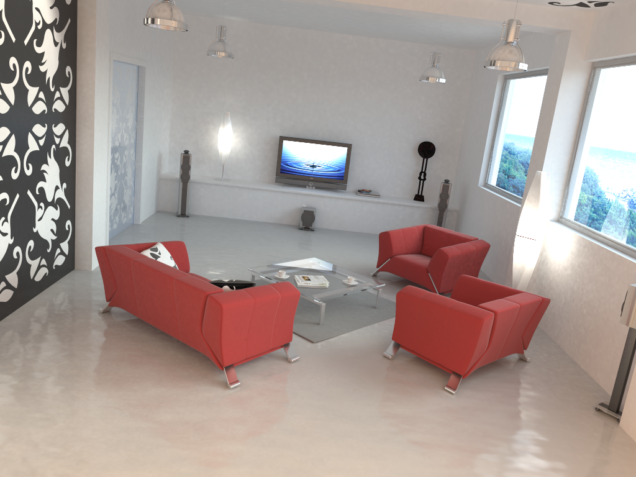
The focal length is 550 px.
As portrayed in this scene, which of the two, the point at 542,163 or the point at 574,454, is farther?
the point at 542,163

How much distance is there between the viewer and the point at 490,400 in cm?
456

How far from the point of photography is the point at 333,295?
18.9 feet

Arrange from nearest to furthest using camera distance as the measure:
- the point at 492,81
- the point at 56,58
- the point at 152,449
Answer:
the point at 152,449, the point at 56,58, the point at 492,81

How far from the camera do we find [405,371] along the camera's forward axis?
4.92 m

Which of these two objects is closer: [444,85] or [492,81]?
[492,81]

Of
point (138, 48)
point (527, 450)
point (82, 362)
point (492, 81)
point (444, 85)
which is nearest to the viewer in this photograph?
point (527, 450)

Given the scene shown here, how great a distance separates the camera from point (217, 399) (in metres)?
4.12

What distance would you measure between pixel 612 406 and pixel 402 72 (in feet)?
23.8

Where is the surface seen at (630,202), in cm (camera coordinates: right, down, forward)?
(291, -33, 513)

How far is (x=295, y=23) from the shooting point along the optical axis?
30.9 feet

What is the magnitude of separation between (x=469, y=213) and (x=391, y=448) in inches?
252

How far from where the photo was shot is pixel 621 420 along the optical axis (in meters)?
4.39

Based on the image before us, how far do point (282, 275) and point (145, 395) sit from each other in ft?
7.83

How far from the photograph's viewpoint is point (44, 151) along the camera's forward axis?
5.46 metres

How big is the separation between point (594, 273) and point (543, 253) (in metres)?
1.16

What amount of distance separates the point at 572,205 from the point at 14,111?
18.9 ft

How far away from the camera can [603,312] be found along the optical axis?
16.9ft

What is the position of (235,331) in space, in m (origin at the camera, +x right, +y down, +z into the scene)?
(-0.64, 0.73, 4.31)

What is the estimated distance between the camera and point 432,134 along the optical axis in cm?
1046

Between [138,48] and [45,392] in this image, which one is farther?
[138,48]

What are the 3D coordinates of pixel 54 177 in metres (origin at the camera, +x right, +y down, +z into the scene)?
(-2.75, -0.63, 5.74)

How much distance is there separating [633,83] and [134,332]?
5.27m
